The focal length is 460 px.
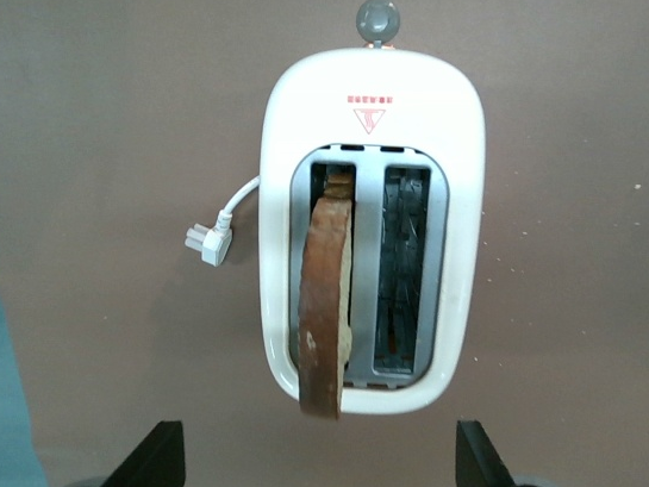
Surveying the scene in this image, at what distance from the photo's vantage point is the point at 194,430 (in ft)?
1.672

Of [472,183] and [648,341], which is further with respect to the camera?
[648,341]

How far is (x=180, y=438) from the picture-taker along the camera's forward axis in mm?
152

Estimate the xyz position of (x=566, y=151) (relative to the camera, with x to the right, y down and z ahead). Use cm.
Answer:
(21.1, -8.0, 39.2)

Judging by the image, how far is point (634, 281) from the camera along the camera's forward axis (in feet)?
1.355

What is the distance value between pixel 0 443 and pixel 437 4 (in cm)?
65.5

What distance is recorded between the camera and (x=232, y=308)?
465 millimetres

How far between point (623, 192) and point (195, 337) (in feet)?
1.413

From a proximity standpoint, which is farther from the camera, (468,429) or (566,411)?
(566,411)

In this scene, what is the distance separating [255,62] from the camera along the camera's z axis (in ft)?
1.326

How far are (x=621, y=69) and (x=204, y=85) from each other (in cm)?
35.4

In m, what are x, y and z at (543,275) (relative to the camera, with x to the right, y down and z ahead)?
(0.206, 0.030, 0.422)

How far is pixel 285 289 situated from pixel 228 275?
0.191 meters

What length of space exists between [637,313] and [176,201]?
17.78 inches

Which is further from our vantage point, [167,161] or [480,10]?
[167,161]

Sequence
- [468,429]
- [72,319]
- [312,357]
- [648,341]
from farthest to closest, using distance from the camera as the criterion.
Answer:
1. [72,319]
2. [648,341]
3. [312,357]
4. [468,429]

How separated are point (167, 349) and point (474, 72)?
400mm

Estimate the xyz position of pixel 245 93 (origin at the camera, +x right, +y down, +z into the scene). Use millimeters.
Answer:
(-68, -131, 411)

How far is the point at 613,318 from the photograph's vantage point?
424mm

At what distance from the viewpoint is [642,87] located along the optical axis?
0.372 m

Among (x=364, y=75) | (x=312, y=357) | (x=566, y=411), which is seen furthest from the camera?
(x=566, y=411)

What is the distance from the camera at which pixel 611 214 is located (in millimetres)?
400

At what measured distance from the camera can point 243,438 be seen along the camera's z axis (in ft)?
1.658
